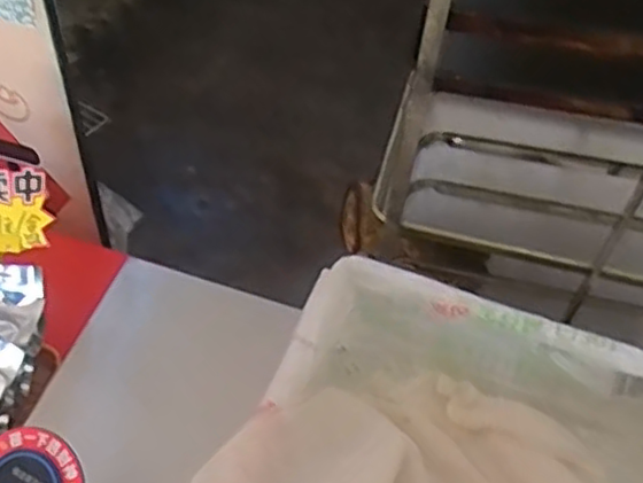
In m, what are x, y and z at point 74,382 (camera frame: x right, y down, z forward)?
(-0.310, 0.178, 0.916)

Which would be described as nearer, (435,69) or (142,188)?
(435,69)

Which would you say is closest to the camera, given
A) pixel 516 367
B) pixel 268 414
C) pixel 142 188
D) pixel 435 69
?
pixel 268 414

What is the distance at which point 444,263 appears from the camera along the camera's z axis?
4.650 ft

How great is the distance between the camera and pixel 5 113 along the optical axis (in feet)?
3.53

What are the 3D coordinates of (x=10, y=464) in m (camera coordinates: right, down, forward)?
(-0.281, 0.203, 0.652)

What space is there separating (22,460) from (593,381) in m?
0.58

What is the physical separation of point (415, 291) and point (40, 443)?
1.360 ft

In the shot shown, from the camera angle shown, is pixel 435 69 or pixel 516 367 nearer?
pixel 516 367

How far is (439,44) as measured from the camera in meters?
0.95

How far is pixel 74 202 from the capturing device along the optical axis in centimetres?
115.6

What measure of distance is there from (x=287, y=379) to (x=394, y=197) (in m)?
0.52

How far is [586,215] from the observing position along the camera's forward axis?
1.23 metres

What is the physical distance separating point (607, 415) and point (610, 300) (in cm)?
59.3

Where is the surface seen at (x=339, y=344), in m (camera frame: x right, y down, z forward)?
(0.019, 0.122, 0.907)

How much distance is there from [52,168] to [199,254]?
94.5cm

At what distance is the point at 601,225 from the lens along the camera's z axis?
123.8 cm

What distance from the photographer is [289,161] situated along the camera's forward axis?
233.5cm

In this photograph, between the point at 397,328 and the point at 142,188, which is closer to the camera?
the point at 397,328

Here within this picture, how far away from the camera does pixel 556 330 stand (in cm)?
80.2

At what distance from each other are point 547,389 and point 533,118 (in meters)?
0.75

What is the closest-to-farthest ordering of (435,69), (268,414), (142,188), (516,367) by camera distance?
1. (268,414)
2. (516,367)
3. (435,69)
4. (142,188)

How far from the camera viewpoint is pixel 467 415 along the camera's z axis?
32.95 inches
